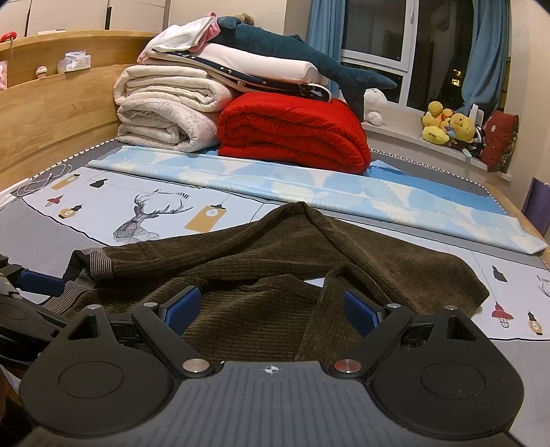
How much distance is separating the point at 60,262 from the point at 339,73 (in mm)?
1077

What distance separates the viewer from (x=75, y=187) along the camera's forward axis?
61.3 centimetres

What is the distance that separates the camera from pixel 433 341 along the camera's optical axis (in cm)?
6.1

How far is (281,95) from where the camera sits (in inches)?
33.12

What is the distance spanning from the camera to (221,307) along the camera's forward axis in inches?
11.09

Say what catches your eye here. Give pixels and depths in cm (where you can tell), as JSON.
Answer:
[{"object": "plush shark", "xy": [292, 52], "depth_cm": 87.8}, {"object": "wooden headboard", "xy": [52, 103]}]

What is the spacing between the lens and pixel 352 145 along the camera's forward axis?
785 millimetres

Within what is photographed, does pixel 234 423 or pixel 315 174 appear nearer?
pixel 234 423

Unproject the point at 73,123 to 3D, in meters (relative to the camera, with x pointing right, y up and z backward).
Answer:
(-0.876, 0.474, -0.791)

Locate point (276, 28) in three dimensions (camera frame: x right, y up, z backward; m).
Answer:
(0.016, 1.137, -1.099)

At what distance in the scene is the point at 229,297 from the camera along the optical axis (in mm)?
309

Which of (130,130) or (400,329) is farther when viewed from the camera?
(130,130)

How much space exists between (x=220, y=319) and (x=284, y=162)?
0.720 meters

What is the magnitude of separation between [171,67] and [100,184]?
0.581m

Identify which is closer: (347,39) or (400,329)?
(400,329)

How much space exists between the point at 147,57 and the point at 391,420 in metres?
1.298

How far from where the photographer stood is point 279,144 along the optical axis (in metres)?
0.857

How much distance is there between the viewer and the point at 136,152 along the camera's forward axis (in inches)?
35.78
